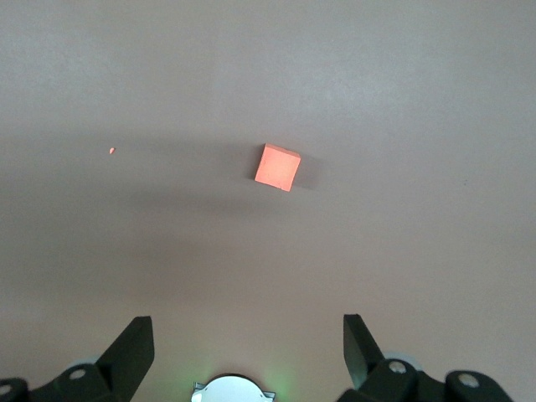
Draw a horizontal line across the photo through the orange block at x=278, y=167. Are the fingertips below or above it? The fingertips appear below the orange block at x=278, y=167 in the photo.
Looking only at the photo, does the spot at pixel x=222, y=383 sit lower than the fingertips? Yes.
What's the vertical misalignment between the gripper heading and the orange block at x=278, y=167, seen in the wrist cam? 0.074 metres up in the tool frame.
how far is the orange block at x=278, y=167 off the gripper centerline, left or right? Maybe 0.028 metres to the right.
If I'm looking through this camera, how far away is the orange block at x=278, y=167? 0.541 metres from the camera.
